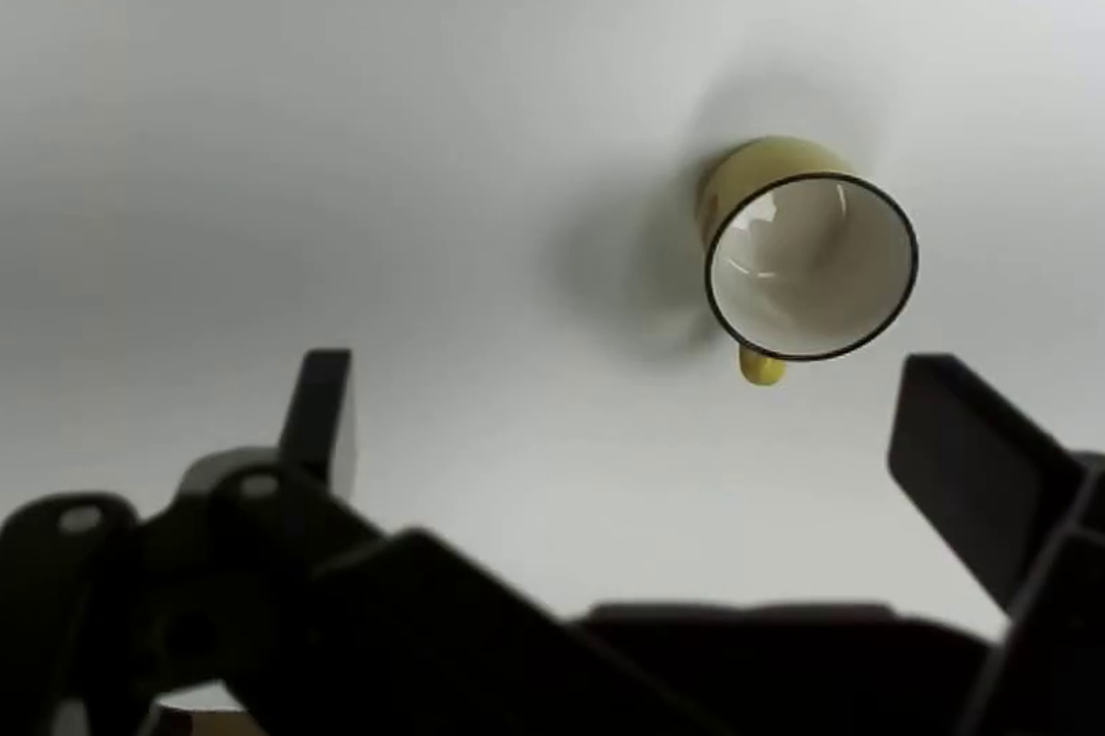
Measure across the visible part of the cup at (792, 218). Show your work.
Physical size ~ 11.4 cm
Opposite edges: (760, 139), (846, 352)
Size in the image = sqrt((846 - 760)**2 + (352 - 139)**2) = 230 px
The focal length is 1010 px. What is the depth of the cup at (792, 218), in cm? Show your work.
Depth = focal length * physical size / size in the image = 1010 * 11.4 / 230 = 50.1 cm
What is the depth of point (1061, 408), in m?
0.578
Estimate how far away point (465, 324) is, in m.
0.602
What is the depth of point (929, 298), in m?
0.561
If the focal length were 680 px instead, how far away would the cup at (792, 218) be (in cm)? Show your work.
Depth = focal length * physical size / size in the image = 680 * 11.4 / 230 = 33.7 cm
